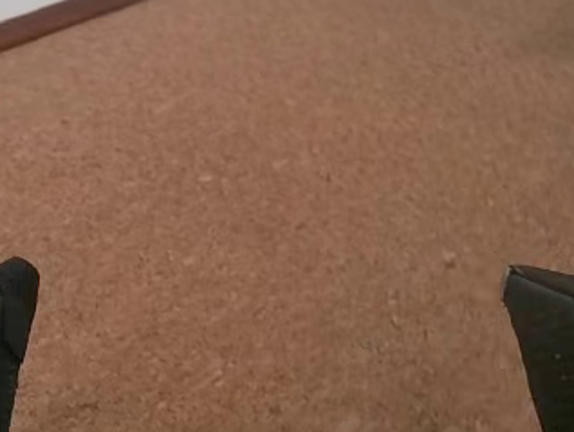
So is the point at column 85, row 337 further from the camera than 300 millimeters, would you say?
Nope.

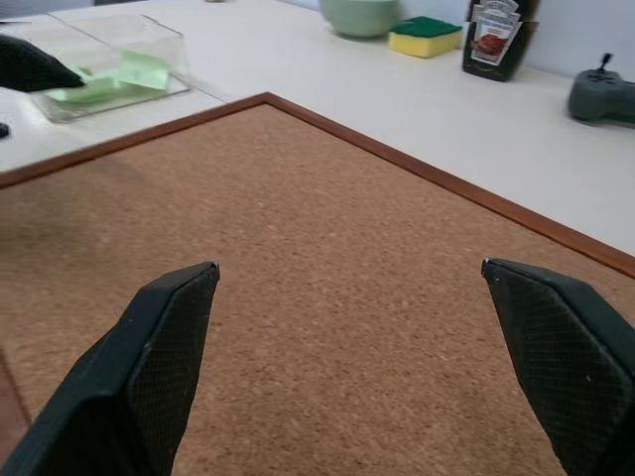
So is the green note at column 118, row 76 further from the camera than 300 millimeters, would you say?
Yep.

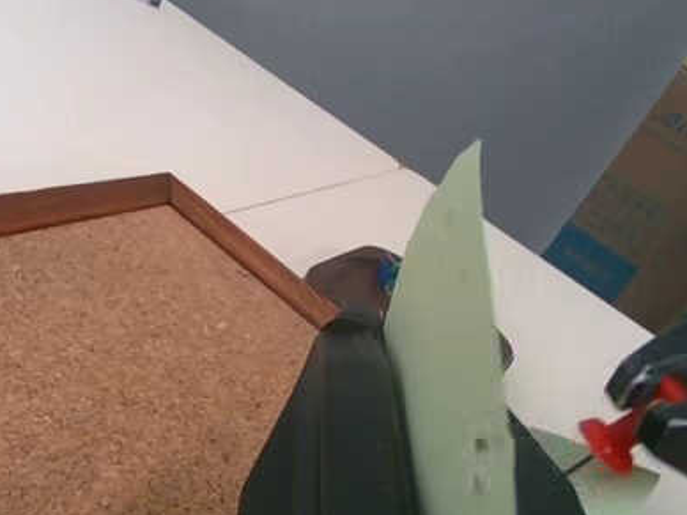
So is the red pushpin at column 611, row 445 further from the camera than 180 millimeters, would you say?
Nope.

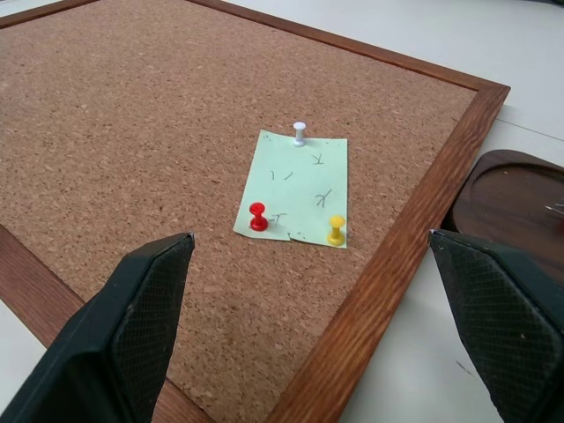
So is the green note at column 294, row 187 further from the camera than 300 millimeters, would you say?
Nope.

